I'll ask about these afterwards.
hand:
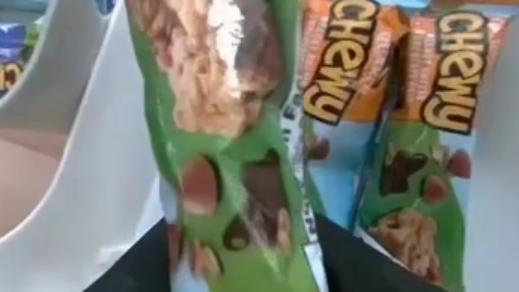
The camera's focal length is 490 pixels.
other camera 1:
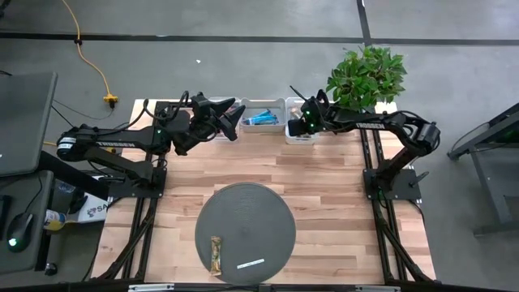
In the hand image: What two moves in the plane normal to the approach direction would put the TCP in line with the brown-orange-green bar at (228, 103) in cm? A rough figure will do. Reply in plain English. 1 centimeter left and 4 centimeters up to line up with the brown-orange-green bar at (228, 103).
